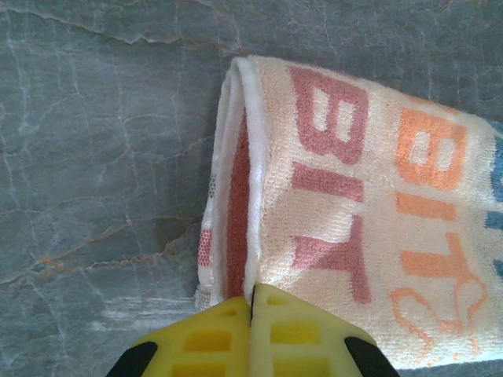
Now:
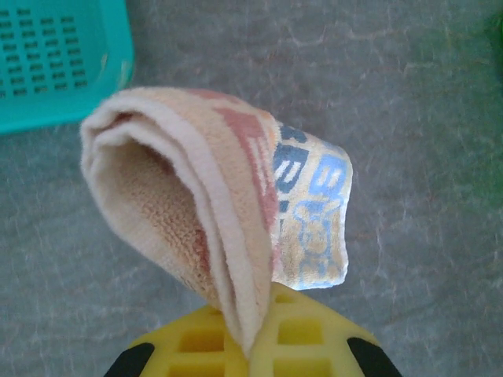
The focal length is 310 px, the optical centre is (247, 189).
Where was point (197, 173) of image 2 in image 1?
moved
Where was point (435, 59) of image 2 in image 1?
out of view
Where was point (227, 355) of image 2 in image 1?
on the gripper
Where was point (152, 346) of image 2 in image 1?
on the gripper
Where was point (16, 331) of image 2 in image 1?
out of view
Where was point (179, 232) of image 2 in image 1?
moved
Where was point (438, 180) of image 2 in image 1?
out of view
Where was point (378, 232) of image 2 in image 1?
out of view
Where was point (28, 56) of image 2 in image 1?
out of view
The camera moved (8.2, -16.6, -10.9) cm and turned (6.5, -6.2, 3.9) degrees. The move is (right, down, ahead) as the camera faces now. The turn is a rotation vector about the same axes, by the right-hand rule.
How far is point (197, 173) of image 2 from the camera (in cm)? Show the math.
Match in image 1: it moved, so can't triangulate
Estimated depth ≈ 6.3 cm
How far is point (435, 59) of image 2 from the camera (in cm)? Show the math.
Match in image 1: out of view, so can't triangulate
Estimated depth ≈ 31.8 cm
